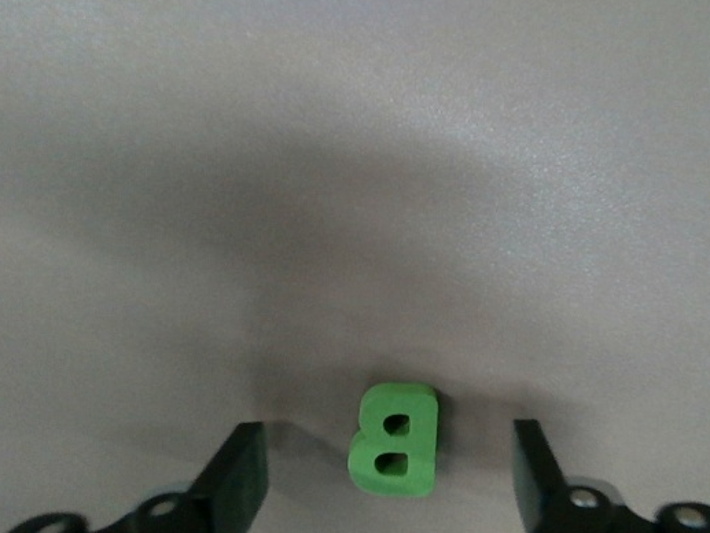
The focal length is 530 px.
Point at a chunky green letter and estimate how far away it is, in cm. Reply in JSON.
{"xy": [392, 455], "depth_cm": 15.4}
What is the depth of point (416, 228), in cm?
14.9
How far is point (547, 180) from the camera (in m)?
0.149
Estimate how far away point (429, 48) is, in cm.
14.3
